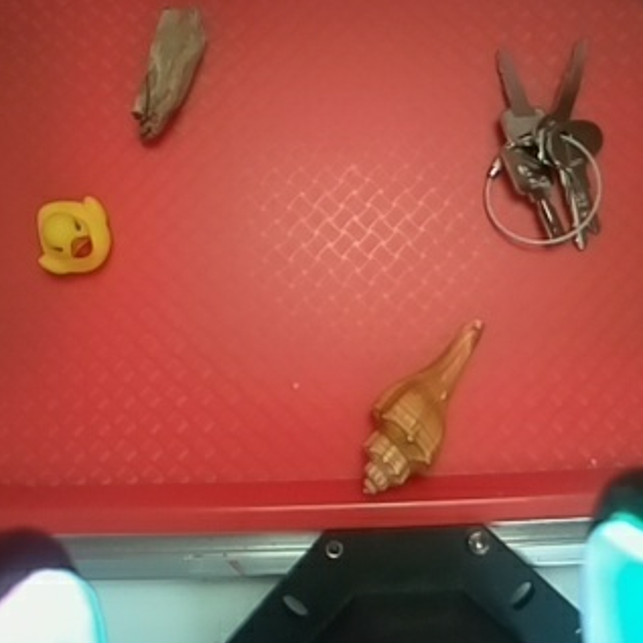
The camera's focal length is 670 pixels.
To get to the duck in this view, which way must the tray at (305, 262) slide, left or right? Return JSON.
=> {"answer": "left"}
Looking at the gripper camera image, is the duck narrower than 2 in? Return JSON.
=> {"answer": true}
